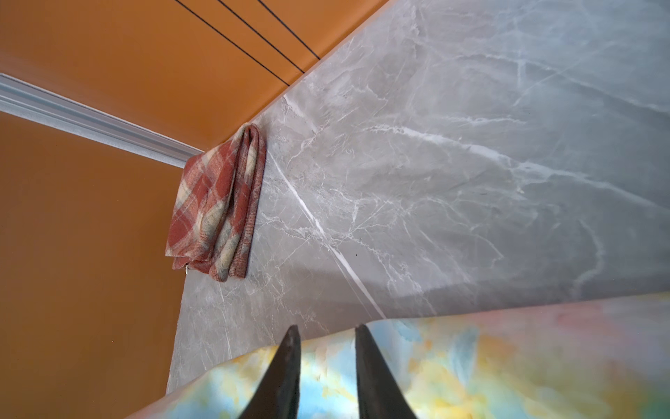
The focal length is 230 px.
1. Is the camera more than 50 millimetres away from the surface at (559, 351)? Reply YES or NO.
YES
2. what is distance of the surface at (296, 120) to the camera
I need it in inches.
12.6 inches
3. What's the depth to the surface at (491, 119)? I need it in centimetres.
15.5 centimetres
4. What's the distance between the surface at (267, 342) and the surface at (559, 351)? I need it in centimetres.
24.8 centimetres
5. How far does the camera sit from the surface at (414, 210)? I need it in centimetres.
17.8 centimetres
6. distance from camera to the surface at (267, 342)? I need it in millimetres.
261 millimetres
